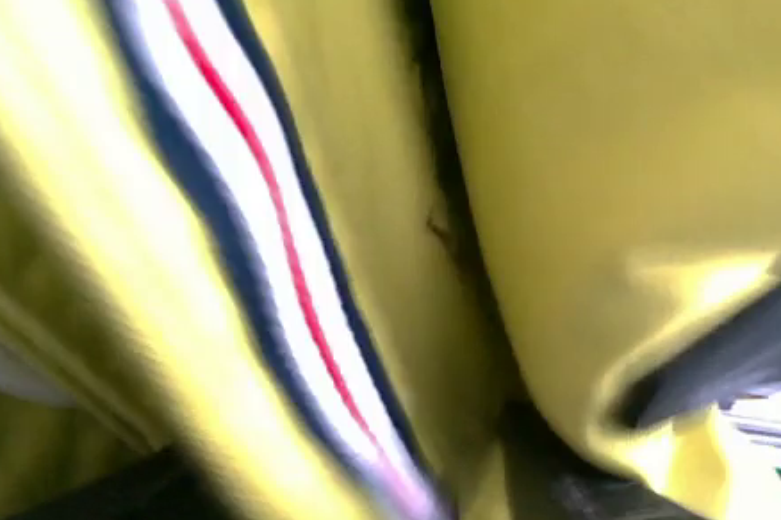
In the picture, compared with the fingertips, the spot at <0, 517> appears lower.
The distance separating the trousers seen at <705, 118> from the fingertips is 92 mm.
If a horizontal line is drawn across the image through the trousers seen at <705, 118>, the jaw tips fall below it.
